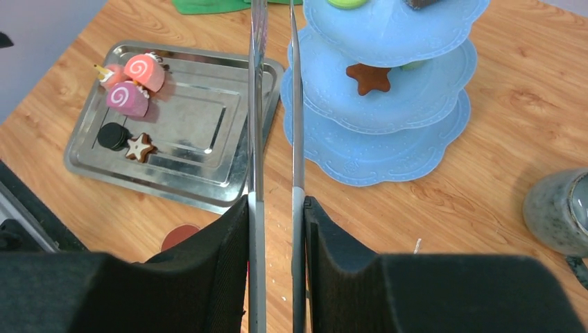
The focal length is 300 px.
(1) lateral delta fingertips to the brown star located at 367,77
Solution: 89 millimetres right.
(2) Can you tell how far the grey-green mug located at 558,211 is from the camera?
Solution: 299 millimetres.
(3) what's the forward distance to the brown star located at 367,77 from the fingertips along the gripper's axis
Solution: 202 millimetres.
